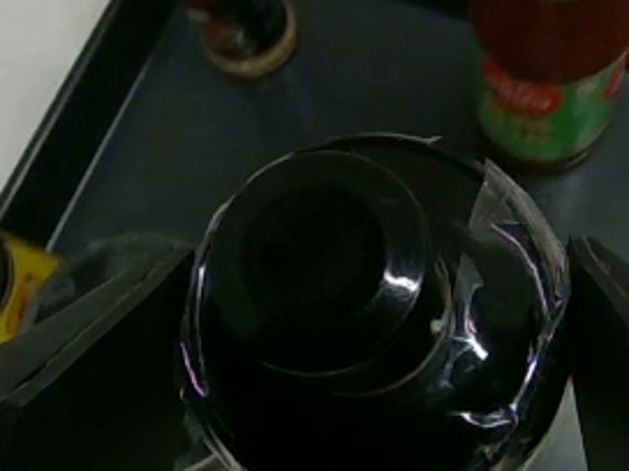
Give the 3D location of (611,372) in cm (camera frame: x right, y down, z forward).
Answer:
(3.8, 1.8, 11.5)

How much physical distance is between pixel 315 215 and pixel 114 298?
3.1 centimetres

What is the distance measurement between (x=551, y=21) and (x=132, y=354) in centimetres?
16.7

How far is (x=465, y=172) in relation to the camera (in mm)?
129

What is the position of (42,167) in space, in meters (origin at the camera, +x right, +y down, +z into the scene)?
(-0.105, -0.027, 0.366)

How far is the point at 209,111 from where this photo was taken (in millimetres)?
380

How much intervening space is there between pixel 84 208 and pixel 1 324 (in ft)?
0.40

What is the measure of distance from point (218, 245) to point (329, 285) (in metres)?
0.02

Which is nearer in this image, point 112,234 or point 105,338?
point 105,338

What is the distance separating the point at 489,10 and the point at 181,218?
6.41 inches

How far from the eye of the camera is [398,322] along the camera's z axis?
4.22 inches

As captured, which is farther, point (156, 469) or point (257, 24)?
point (257, 24)

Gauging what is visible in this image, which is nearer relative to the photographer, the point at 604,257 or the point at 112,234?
the point at 604,257

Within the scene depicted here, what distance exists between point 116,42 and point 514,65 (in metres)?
0.18

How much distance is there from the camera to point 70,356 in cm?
10.1

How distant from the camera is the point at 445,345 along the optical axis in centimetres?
11.7

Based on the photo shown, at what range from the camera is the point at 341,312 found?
10.6 cm

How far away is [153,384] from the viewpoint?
0.13 meters

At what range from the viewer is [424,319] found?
0.11m

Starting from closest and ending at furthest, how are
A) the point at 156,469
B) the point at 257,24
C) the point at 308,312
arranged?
the point at 308,312
the point at 156,469
the point at 257,24

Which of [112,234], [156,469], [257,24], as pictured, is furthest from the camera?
[112,234]

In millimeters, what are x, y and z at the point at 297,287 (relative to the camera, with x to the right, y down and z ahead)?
(-2, 6, 108)

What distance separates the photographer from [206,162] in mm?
375
